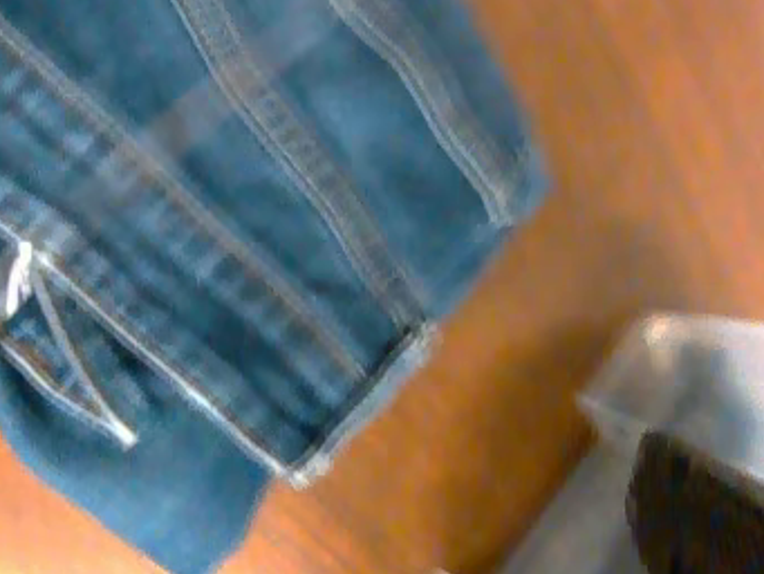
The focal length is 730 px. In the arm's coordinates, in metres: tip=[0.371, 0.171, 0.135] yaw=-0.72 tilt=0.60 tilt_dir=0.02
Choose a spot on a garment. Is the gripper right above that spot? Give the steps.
Garment: pixel (34, 70)
Spot straight below the gripper: (89, 316)
Offset right in the picture ≈ -0.014 m
Offset up in the picture ≈ 0.063 m
Picture right, in the arm's axes = (cos(yaw), sin(yaw)) = (cos(-0.72), sin(-0.72)) = (0.752, -0.659)
Picture up, in the arm's axes = (-sin(yaw), cos(yaw)) = (0.659, 0.752)
Move = offset right · picture right + offset up · picture up = -0.014 · (0.752, -0.659) + 0.063 · (0.659, 0.752) = (0.031, 0.057) m
Goal = tip + move = (0.371, 0.171) + (0.031, 0.057) = (0.402, 0.228) m
Distance to move = √(0.031² + 0.057²) = 0.065 m
Lined up (within 0.02 m)? 0.065 ≥ 0.02, so no
